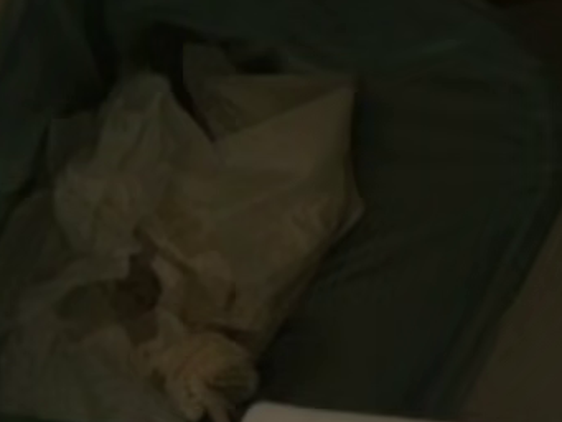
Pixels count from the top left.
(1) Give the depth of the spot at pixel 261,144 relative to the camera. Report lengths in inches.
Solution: Around 24 in
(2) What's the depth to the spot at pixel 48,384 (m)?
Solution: Around 0.65 m
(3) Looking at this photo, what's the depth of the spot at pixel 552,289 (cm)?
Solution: Around 46 cm
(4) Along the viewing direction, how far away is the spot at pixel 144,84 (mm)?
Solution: Around 569 mm
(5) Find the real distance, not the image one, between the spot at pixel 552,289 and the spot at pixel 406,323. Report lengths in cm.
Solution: Around 9 cm
